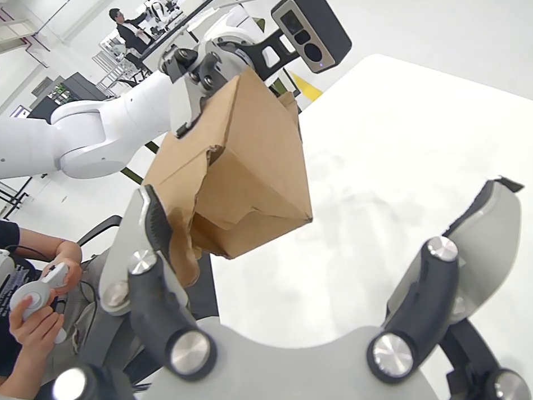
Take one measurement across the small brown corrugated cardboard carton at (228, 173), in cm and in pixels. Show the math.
Real size ≈ 9.1 cm
Endpoints: (199, 117), (264, 242)
Size in pixels = √((264 - 199)² + (242 - 117)²) = 141 px
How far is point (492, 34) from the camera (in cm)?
134.7
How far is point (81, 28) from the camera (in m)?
4.767
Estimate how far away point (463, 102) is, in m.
0.433
